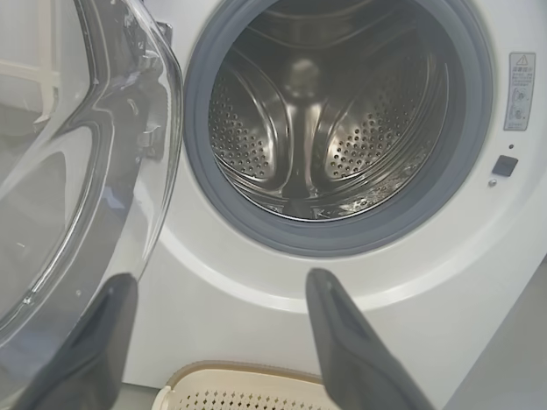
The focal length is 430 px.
Camera distance of pixel (446, 352)? Use millimeters. A rough figure will do. Answer: 604
How far back from the lens is pixel (493, 57)? Use millimeters. A rough figure will do. Answer: 443
what is distance of pixel (428, 180) to the camera
Use millimeters. A rough figure will do. Answer: 511
What is the distance between the camera and pixel (265, 385)? Use millimeters. A rough figure will do. Answer: 586
Tell me the distance from the camera to pixel (363, 53). Use millimeters. A rough figure will do. Answer: 466
Report the depth value at pixel (472, 208). Use millimeters. A rough figure will do. Answer: 522
